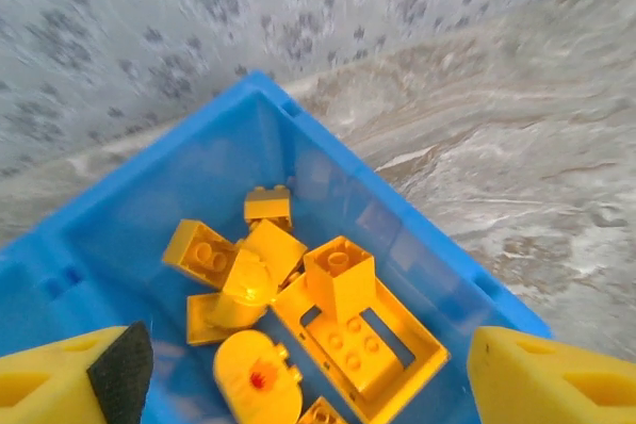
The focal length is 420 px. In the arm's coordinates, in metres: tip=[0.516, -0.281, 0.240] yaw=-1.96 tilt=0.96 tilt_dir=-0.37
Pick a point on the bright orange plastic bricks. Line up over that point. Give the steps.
Bright orange plastic bricks: at (347, 321)
Going straight down, the gripper lands at: (315, 399)
Gap right in the picture ≈ 0.021 m
Gap up in the picture ≈ 0.045 m
Picture right, in the arm's axes = (cos(yaw), sin(yaw)) = (cos(-1.96), sin(-1.96)) = (-0.379, -0.925)
Picture up, in the arm's axes = (-sin(yaw), cos(yaw)) = (0.925, -0.379)
Move = gap right × picture right + gap up × picture up = 0.021 × (-0.379, -0.925) + 0.045 × (0.925, -0.379) = (0.034, -0.036) m
New position = tip + move = (0.516, -0.281) + (0.034, -0.036) = (0.550, -0.317) m
Length of the move = √(0.034² + (-0.036)²) = 0.050 m
Lined up before moving (within 0.02 m)? 0.050 ≥ 0.02, so no
